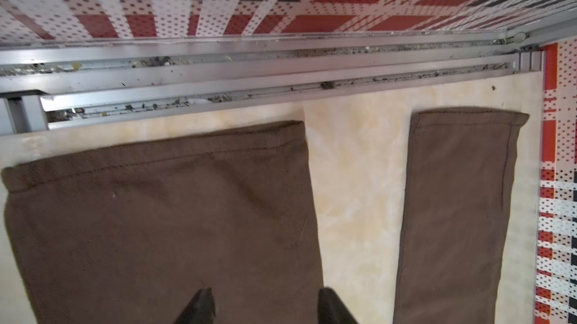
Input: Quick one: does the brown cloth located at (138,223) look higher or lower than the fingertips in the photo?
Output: higher
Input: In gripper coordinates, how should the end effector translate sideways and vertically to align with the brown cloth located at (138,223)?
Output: left: 3.8 inches, down: 1.2 inches
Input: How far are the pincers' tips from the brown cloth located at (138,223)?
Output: 5.2 inches
